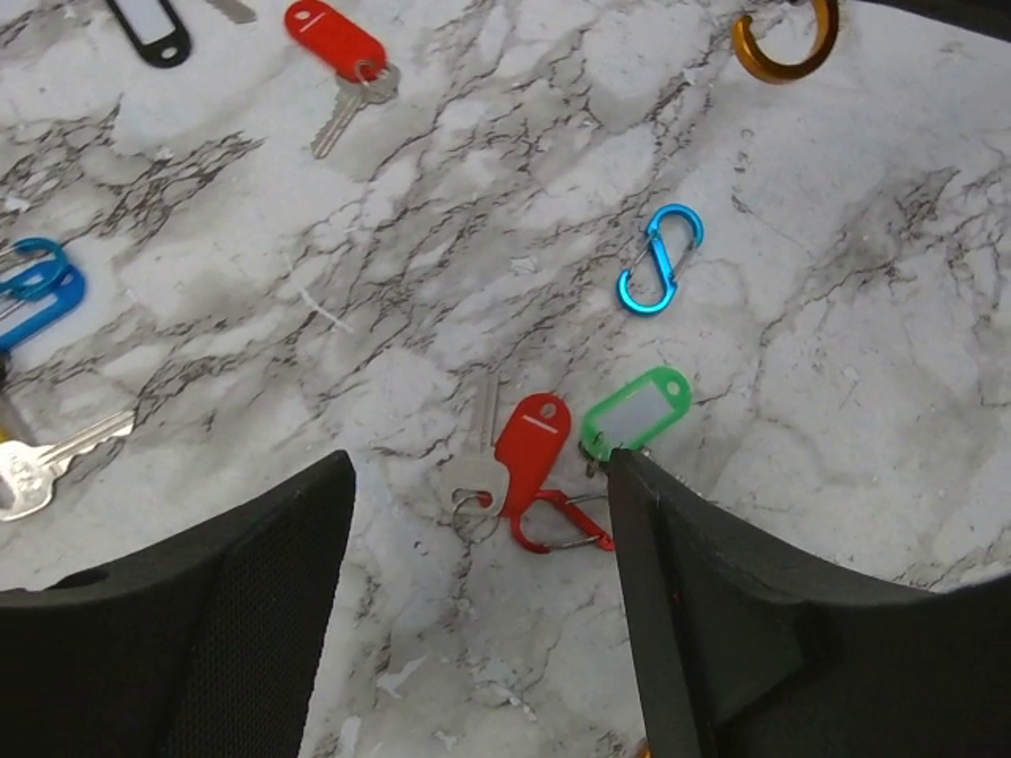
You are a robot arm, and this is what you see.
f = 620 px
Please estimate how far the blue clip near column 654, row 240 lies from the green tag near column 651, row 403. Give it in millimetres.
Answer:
My estimate is 67 millimetres.
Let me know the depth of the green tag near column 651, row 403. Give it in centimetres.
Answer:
Maybe 23.9 centimetres.
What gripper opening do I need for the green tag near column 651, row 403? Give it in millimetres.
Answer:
Just about 22 millimetres.
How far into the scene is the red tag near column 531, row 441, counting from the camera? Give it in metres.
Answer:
Depth: 0.227 metres.
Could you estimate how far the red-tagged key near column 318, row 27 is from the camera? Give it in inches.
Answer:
Roughly 10.2 inches from the viewpoint.
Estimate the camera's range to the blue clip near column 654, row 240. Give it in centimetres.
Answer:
Approximately 25.0 centimetres.
